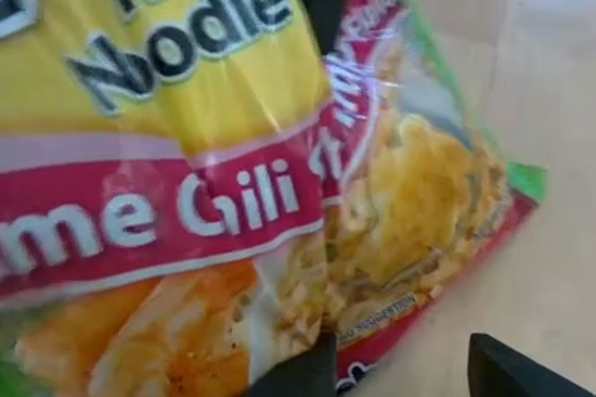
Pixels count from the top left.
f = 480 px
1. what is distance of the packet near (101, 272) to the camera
7.1 cm
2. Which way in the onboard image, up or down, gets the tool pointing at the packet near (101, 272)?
up
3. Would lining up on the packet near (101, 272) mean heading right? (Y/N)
N
